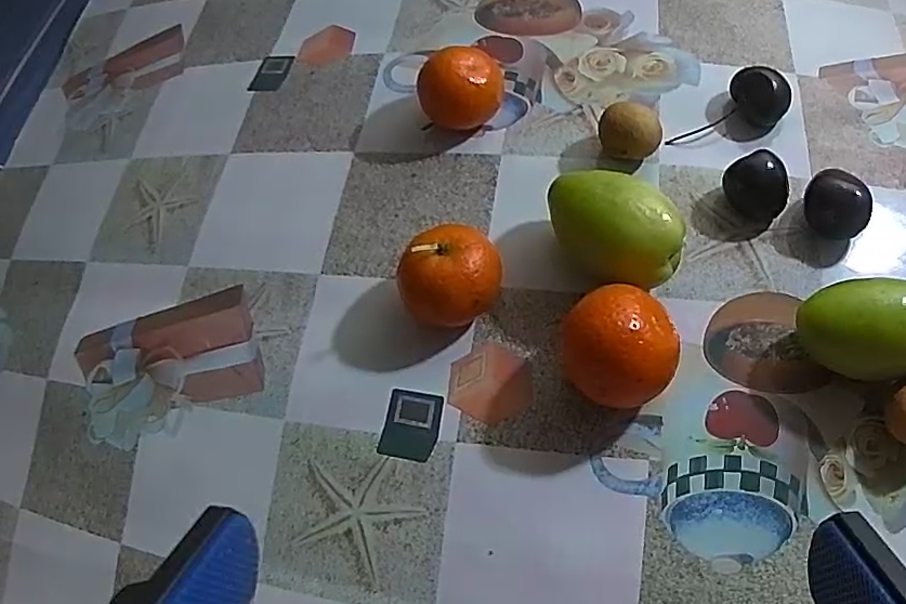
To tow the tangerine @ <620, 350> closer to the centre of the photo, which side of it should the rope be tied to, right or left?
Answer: left
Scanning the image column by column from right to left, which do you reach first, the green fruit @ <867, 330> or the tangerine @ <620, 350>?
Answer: the green fruit
